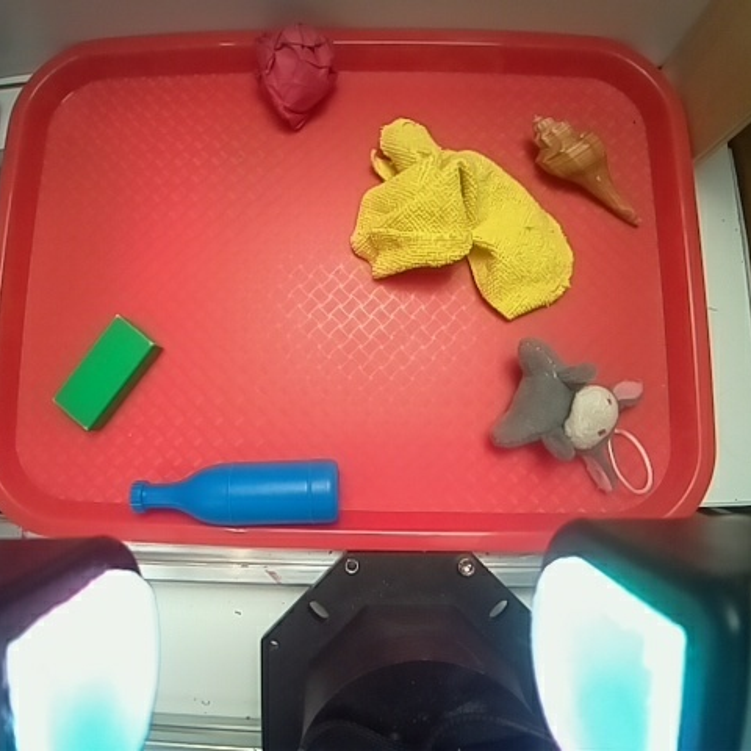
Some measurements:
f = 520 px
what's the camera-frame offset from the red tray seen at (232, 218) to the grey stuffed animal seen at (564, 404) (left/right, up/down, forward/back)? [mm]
right: 182 mm, down: 112 mm, back: 48 mm
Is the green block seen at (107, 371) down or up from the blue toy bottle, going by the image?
up
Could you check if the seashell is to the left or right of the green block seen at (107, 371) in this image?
right
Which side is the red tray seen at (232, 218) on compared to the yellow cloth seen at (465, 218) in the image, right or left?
left
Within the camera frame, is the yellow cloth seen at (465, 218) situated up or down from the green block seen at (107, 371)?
up
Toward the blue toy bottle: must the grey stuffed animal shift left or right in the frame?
left
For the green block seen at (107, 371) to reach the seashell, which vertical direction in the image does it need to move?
up
